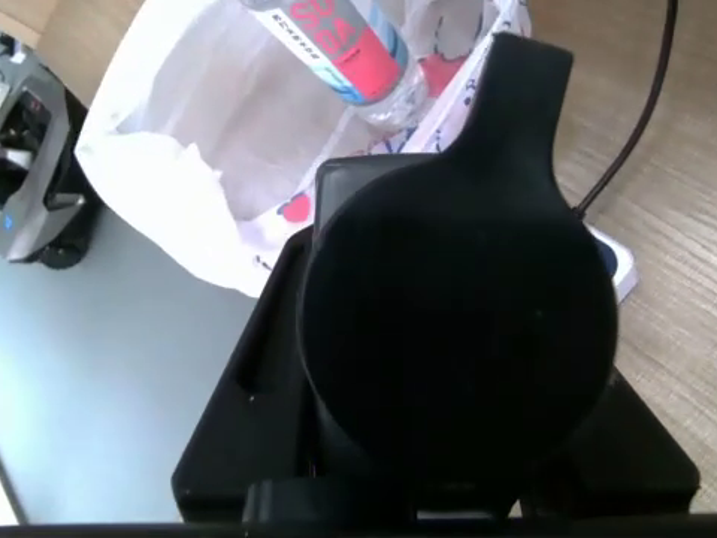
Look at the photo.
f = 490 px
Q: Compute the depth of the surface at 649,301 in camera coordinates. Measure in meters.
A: 0.262
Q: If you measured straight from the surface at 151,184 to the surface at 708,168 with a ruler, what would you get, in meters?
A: 0.337
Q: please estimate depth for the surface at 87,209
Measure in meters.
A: 1.566
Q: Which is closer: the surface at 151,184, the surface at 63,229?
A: surface at 151,184
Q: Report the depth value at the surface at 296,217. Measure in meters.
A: 0.399
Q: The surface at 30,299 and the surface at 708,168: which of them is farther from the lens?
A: surface at 30,299
